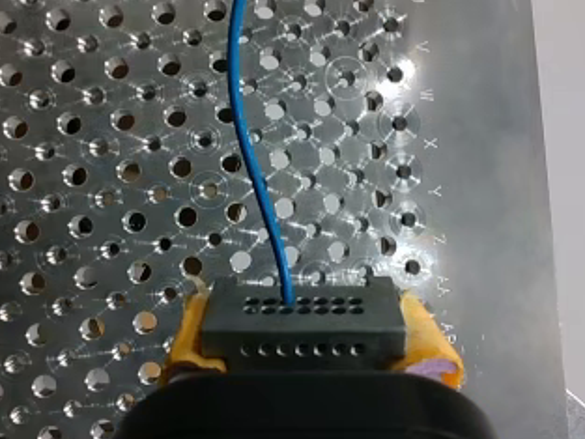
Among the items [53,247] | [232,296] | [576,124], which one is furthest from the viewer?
[576,124]

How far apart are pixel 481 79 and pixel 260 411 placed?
204mm

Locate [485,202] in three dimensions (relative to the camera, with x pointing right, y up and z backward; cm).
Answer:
(8.1, 0.7, -23.7)

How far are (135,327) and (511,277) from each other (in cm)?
15.6

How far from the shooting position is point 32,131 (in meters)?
0.22

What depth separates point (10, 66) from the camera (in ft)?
0.71

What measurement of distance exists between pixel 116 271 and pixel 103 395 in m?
0.05

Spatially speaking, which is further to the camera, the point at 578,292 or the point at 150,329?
the point at 578,292

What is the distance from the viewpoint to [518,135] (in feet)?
0.78

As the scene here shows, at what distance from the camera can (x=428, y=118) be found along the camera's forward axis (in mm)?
235

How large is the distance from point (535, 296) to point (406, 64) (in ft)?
0.37

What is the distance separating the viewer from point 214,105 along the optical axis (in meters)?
0.23

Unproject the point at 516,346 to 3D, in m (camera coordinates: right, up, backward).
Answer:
(0.095, -0.054, -0.237)

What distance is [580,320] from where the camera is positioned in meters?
0.25

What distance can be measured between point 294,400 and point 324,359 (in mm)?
31

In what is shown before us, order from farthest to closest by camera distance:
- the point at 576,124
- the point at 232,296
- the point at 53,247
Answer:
1. the point at 576,124
2. the point at 53,247
3. the point at 232,296

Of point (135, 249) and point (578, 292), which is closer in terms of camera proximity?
point (135, 249)

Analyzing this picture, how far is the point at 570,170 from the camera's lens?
0.25 meters

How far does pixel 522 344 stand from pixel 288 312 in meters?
0.17

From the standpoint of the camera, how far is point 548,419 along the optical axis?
237 millimetres

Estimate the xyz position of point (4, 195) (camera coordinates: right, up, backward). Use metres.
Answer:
(-0.110, 0.009, -0.217)

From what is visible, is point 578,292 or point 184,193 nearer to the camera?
point 184,193

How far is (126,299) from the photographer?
0.723 ft
